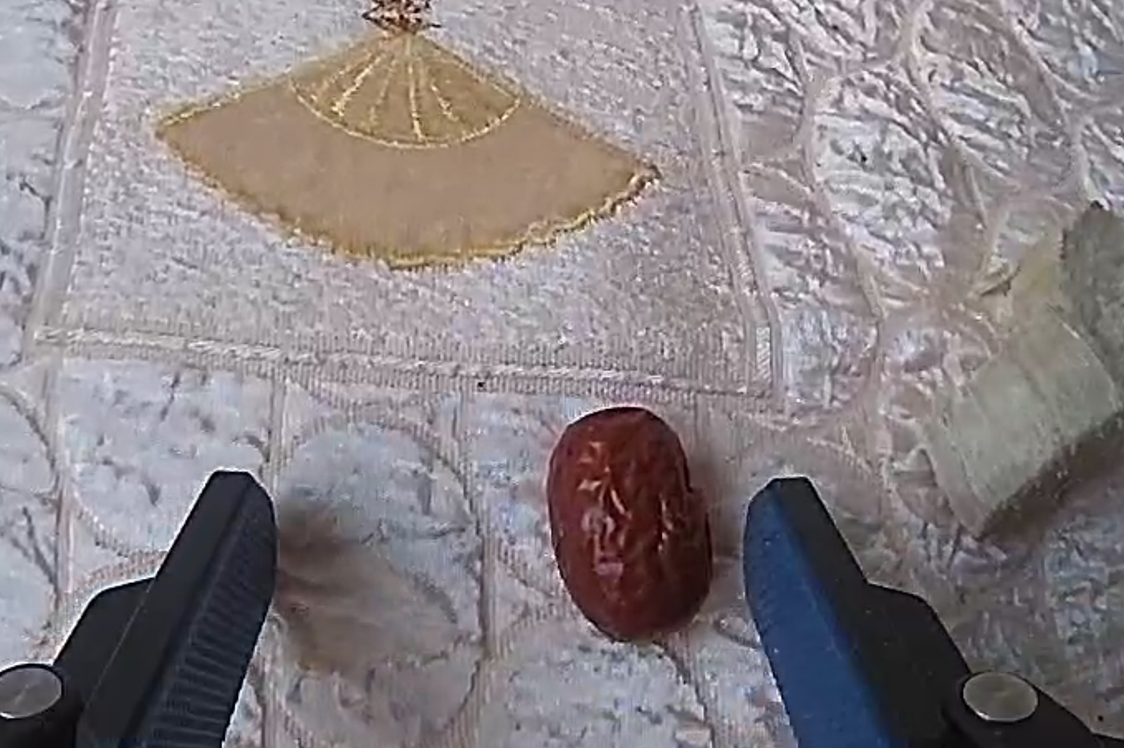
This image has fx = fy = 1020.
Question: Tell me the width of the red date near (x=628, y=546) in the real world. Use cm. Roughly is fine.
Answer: 2 cm.

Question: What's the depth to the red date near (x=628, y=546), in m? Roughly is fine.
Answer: 0.11 m.

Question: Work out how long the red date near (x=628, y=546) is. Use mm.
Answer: 29 mm.

